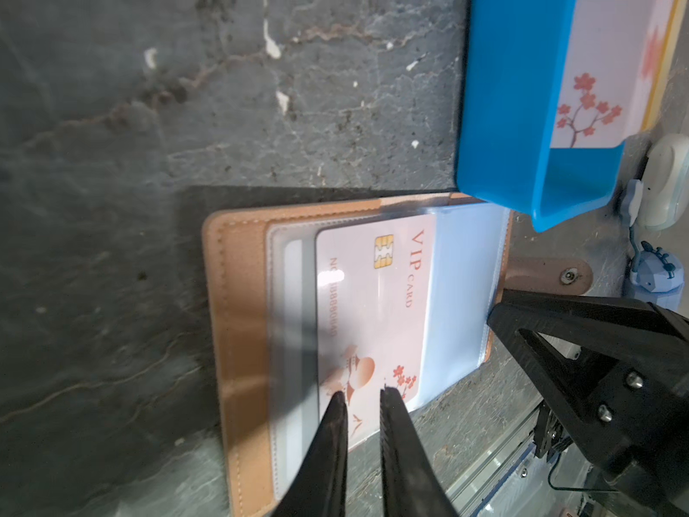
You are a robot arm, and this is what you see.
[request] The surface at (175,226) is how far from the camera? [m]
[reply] 0.075 metres.
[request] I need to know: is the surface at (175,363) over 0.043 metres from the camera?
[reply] Yep.
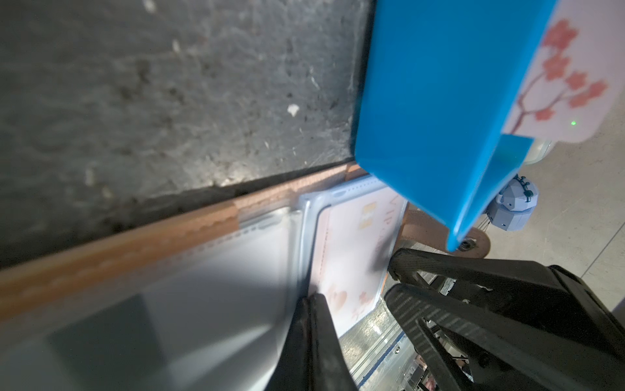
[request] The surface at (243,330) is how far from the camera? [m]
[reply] 0.074 metres.
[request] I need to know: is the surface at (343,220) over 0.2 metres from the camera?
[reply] Nope.
